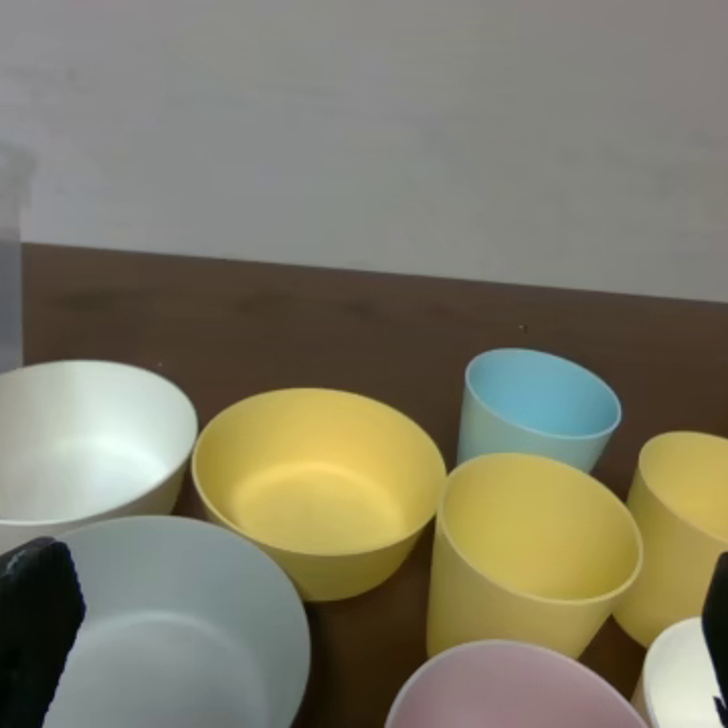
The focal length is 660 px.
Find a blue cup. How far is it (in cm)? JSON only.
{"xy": [542, 407], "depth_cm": 35.3}
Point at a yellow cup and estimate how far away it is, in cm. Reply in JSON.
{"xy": [538, 549], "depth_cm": 28.3}
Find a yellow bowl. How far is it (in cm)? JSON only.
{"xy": [318, 468], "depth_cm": 36.6}
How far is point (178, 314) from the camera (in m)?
0.500
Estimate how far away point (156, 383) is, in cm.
34.0
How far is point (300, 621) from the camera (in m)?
0.234
